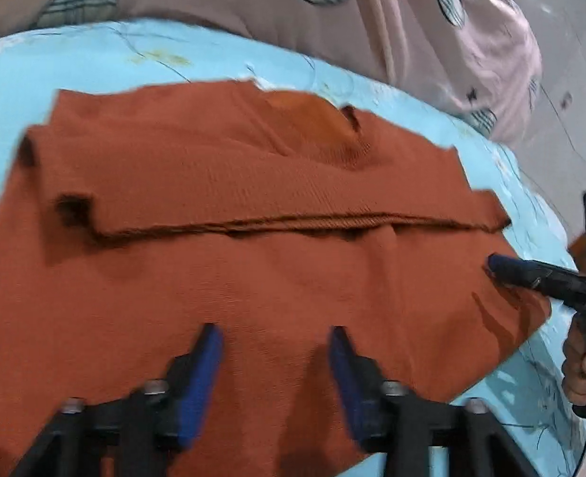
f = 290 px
For the log: distance between the spot at (466, 234) and the light-blue floral bedsheet at (129, 57) in centimetres? Leave out the unit.
Answer: 37.8
Which sits further from the lens, the light-blue floral bedsheet at (129, 57) or the spot at (354, 113)?
Answer: spot at (354, 113)
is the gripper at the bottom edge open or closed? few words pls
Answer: Open, fingers apart
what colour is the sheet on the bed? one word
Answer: Blue
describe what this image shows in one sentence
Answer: A folded rust-orange garment lies on a light blue patterned bedsheet, with a gripper's two dark fingers at the bottom, part of another gripper at the right edge, and pale patterned fabric behind.
